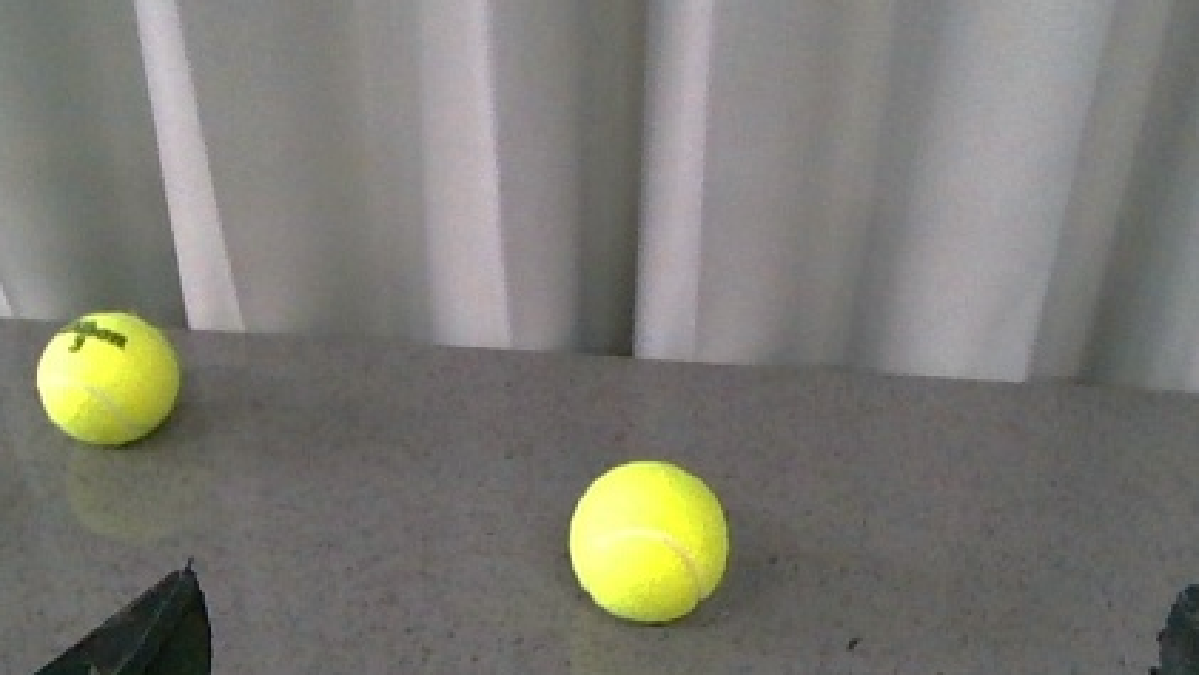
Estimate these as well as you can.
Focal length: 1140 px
Is the yellow ball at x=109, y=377 closer to the image's right edge than to its left edge?
A: yes
B: no
B
Suppose a toy car drives from the yellow ball straight to the photo's left side. Does it have to cross the middle of the photo?
A: yes
B: no
B
